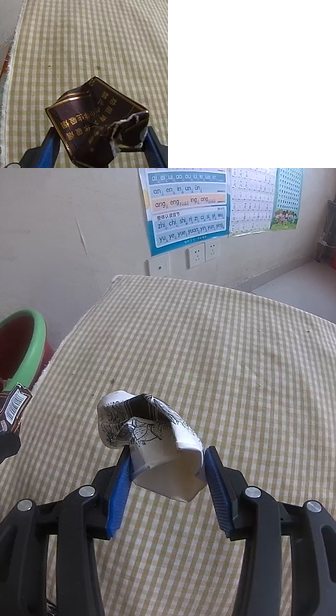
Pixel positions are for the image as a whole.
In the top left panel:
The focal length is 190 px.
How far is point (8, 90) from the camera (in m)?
0.203
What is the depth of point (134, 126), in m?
0.101
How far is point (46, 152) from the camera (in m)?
0.091
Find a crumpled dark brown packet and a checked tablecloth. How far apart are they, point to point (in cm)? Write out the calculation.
Crumpled dark brown packet: pixel (94, 124), depth: about 10.8 cm
Checked tablecloth: pixel (119, 38), depth: about 29.4 cm
Gap across the image: about 10.0 cm
Depth gap = 29.4 - 10.8 = 18.6 cm
Straight-line distance = sqrt(gap across the image^2 + depth gap^2) = sqrt(10.0^2 + 18.6^2) = 21.1 cm
